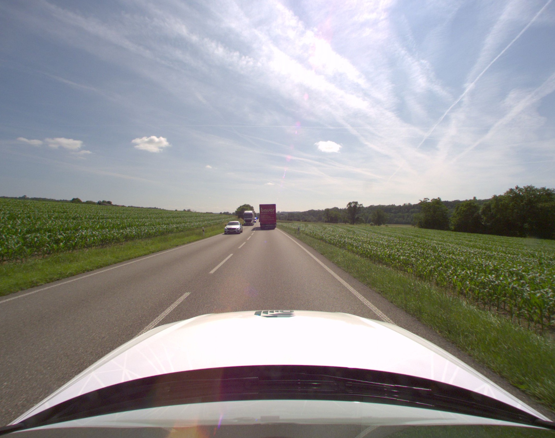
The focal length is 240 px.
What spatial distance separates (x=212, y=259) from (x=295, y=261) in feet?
10.6

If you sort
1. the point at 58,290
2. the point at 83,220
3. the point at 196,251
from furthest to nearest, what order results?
the point at 83,220, the point at 196,251, the point at 58,290

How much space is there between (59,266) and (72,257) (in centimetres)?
238

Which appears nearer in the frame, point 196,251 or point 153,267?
point 153,267

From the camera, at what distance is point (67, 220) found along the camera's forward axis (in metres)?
19.5

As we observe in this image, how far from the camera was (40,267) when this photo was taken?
778 centimetres

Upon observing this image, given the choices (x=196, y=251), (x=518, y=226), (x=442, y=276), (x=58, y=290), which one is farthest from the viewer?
(x=518, y=226)

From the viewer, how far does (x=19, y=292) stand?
17.2 feet

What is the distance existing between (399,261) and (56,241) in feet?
52.7

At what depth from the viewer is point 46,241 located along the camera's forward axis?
34.6 feet

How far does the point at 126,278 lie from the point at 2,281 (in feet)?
11.1

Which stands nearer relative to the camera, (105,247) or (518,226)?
(105,247)

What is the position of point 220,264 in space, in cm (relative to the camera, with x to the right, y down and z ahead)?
(-203, 157, 838)

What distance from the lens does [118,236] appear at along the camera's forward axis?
48.0ft

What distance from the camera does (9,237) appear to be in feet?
31.2

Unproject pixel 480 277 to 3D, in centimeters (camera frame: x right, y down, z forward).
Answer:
(588, 167, 718)

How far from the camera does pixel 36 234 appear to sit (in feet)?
35.6

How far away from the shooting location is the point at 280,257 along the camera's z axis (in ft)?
31.7

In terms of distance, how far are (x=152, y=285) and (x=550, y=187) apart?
108293 millimetres

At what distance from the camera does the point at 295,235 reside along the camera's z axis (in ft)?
71.2

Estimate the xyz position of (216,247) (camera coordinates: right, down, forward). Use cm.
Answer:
(-349, 162, 1354)

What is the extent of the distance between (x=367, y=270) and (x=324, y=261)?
2.36 metres

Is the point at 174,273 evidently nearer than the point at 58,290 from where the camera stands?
No
